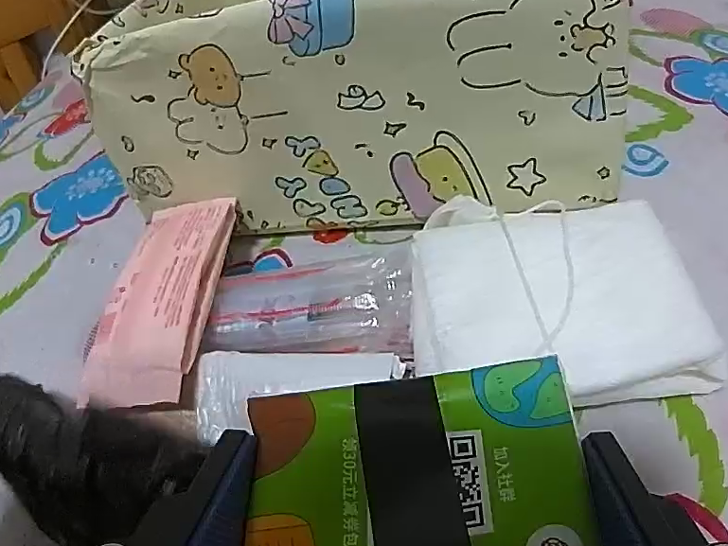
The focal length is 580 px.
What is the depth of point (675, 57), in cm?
30.8
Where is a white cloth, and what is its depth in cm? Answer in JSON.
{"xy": [619, 343], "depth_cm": 15.4}
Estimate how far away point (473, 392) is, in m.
0.121
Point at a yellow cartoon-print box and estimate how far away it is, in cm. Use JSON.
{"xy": [377, 64], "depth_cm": 17.2}
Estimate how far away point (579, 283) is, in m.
0.164
